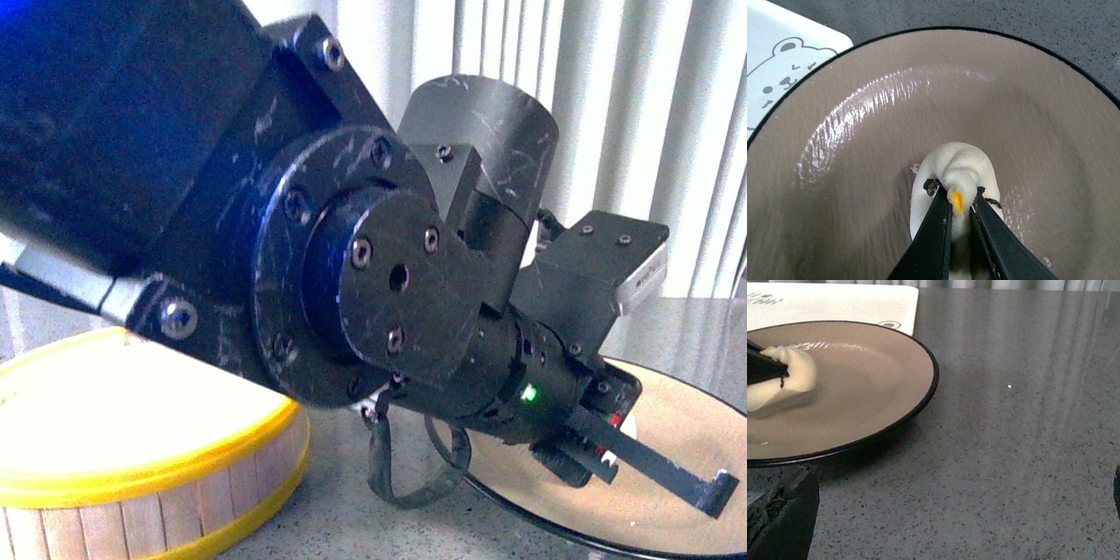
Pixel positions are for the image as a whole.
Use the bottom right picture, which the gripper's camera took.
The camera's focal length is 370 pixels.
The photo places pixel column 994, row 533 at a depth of 23 cm.
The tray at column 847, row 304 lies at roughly 59 cm from the camera.
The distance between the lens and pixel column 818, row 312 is 56 cm.
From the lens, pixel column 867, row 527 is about 23 cm away.
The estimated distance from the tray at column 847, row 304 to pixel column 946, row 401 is 34 cm.
